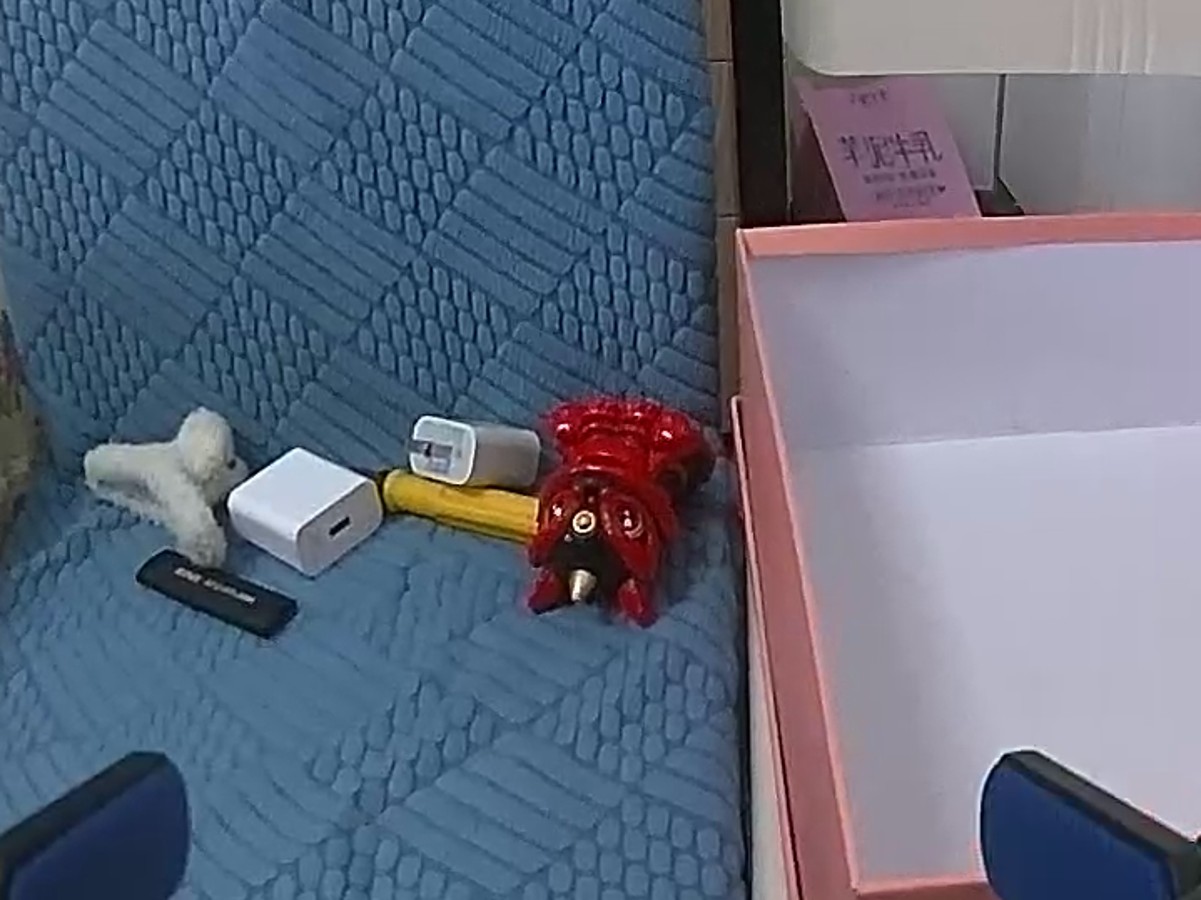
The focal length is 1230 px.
(1) Where in the image can you see a fluffy white hair clip?
Solution: 166,476
(2) depth from camera for the black stick
Measure in meters.
Solution: The depth is 0.509 meters.
(3) Find the yellow cylinder. Give the pixel, then the depth in meters.
Solution: 458,506, 0.529 meters
(4) Locate the red figurine with one point.
Solution: 608,506
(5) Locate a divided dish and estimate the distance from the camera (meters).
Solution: I'd need a view that shows the divided dish, and this one doesn't.
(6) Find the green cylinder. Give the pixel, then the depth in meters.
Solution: This photo doesn't show any green cylinder.
